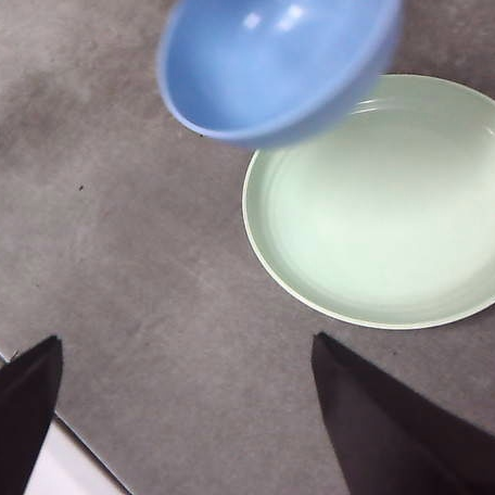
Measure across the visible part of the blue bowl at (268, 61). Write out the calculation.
Physical size ≈ 13.5 cm
Edge pixels: (157, 61), (390, 61)
Size in the image = 390 − 157 = 233 px
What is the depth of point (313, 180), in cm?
38.4
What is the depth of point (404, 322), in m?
0.311
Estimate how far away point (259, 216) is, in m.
0.376
